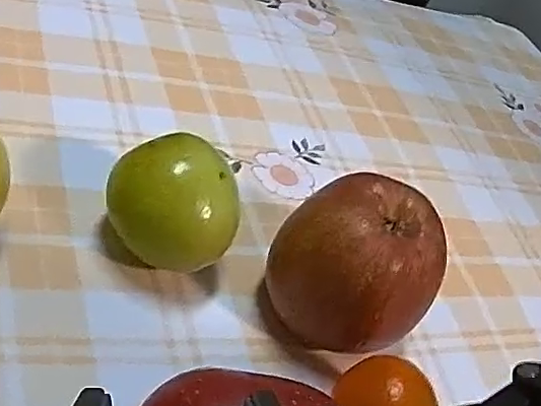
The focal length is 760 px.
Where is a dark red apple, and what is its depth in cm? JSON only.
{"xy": [355, 262], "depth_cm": 24.3}
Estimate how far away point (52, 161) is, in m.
0.29
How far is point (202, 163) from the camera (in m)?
0.26
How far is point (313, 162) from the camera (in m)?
0.35
